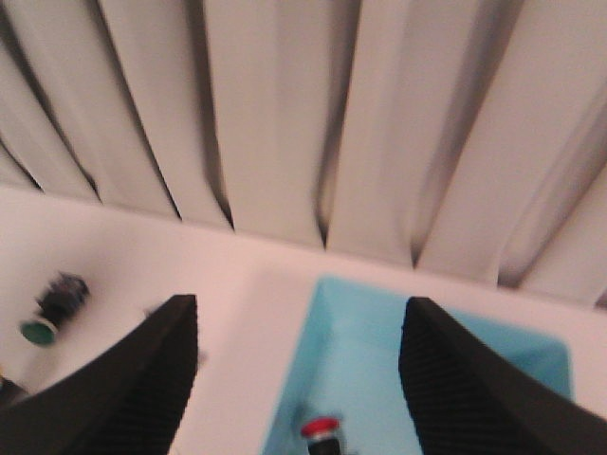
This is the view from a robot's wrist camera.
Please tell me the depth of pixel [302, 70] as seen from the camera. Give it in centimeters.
around 40.0 centimeters
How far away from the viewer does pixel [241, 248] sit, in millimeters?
around 618 millimeters
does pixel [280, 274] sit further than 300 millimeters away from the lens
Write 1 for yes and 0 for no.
1
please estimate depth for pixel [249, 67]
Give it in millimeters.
around 401 millimeters
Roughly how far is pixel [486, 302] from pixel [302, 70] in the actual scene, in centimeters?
around 35.9 centimeters
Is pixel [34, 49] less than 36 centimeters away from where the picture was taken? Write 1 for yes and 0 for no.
0
